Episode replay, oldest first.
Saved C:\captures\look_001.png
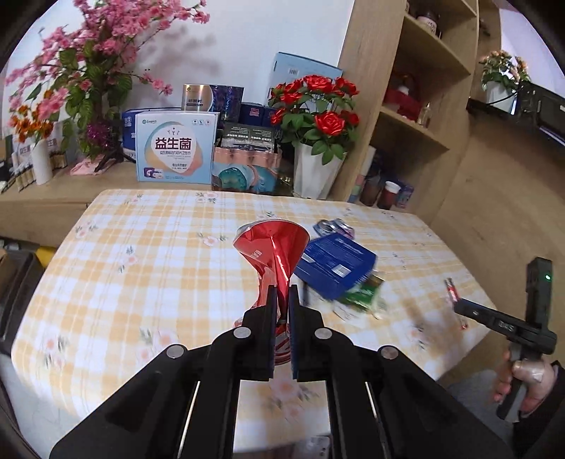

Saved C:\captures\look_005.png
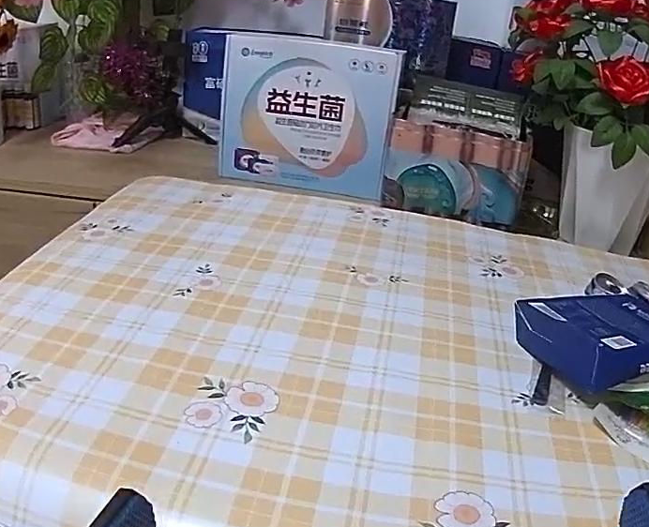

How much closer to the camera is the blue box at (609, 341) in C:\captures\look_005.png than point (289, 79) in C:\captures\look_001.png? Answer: 245 mm
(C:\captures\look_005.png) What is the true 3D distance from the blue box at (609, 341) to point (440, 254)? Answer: 270 mm
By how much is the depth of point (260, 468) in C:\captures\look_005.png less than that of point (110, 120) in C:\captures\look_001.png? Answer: 230 mm
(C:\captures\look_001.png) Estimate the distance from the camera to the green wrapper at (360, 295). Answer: 352 mm
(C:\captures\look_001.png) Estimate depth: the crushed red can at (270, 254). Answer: 125 mm
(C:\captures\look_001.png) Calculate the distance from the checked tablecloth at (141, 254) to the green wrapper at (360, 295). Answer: 408 mm
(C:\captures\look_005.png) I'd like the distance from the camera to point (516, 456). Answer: 378 mm
